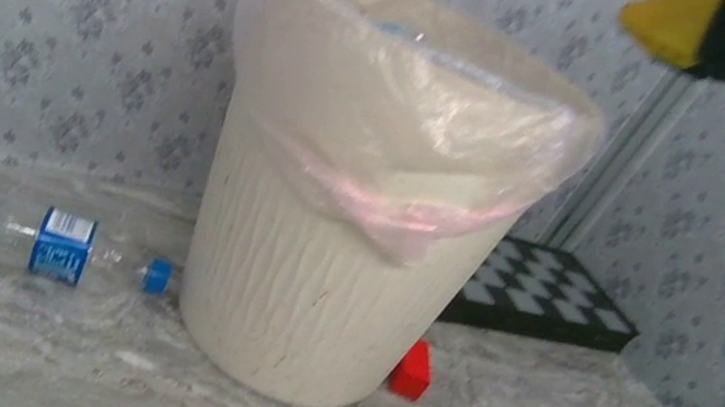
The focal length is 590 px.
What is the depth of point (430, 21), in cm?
53.7
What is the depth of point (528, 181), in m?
0.372
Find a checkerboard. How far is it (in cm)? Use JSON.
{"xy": [532, 290], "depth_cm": 76.8}
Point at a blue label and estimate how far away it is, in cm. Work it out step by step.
Pixel: (67, 235)
Edge pixels: (52, 277), (73, 216)
Size in pixels = √((73 − 52)² + (277 − 216)²) = 65 px
Actual size ≈ 5.3 cm
Depth = focal length × actual size / size in pixels = 590 × 5.3 / 65 = 48.1 cm
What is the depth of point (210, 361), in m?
0.505
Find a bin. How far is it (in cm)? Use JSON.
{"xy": [395, 131], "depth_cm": 33.3}
